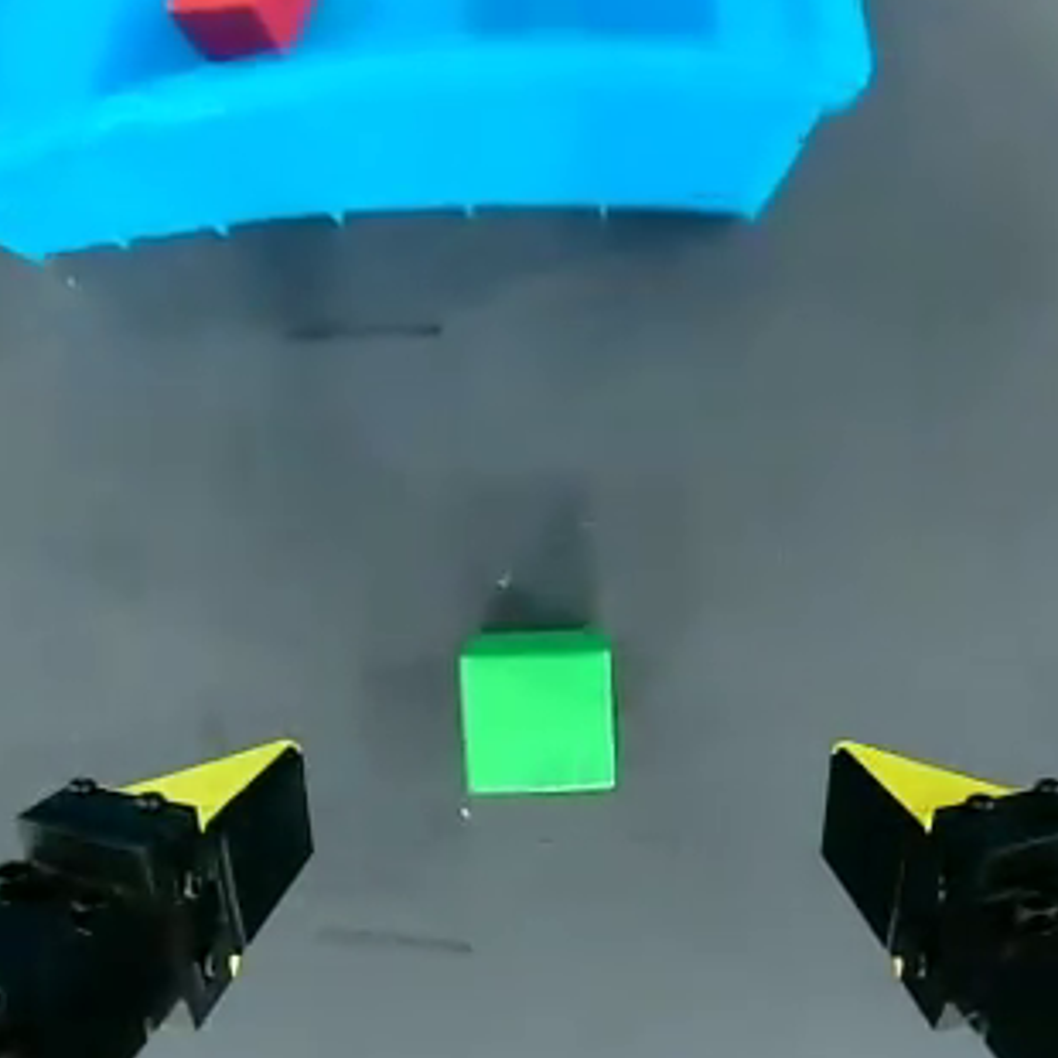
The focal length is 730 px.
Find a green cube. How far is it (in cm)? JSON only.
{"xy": [537, 694], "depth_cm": 13.5}
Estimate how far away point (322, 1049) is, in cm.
15.6
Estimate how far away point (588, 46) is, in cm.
9.9
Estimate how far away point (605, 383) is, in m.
0.17
